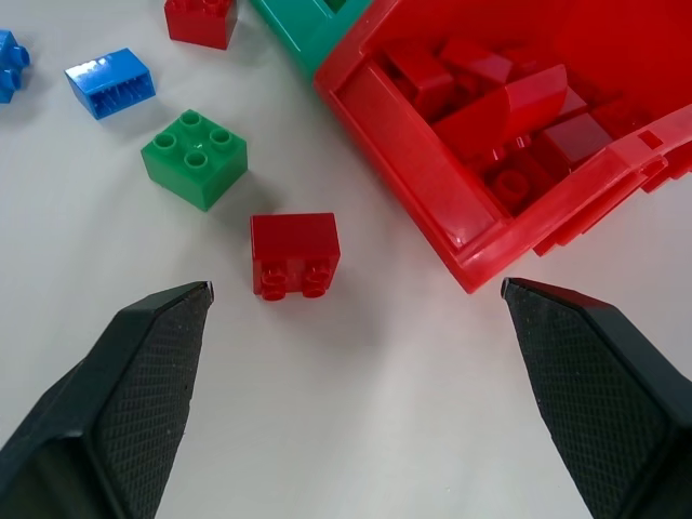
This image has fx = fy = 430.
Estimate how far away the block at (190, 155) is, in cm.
17.9
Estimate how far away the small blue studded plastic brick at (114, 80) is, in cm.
19.8
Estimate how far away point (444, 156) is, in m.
0.170
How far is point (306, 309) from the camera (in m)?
0.174
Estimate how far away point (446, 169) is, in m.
0.170
